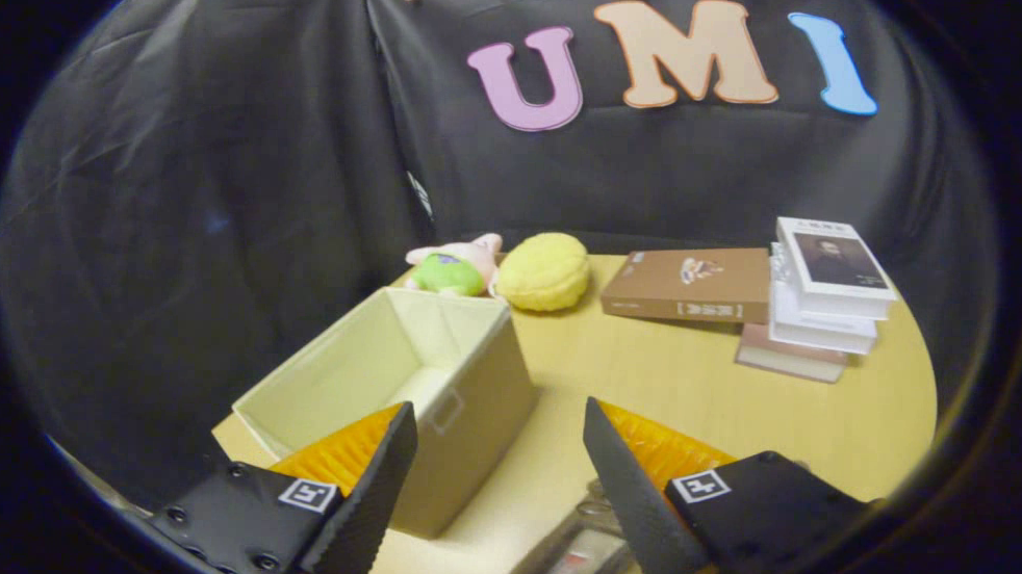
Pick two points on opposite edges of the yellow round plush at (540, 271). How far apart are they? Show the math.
True size ~ 15.5 cm
Edge pixels: (499, 271), (588, 271)
Size in pixels = 588 - 499 = 89 px
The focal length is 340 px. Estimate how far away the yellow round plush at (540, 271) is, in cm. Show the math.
Distance = focal length * true size / size in pixels = 340 * 15.5 / 89 = 59.2 cm
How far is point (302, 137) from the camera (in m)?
0.695
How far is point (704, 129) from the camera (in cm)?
60.9
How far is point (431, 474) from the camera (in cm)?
24.4
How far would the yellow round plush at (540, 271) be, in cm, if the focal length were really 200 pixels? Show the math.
Distance = focal length * true size / size in pixels = 200 * 15.5 / 89 = 34.8 cm
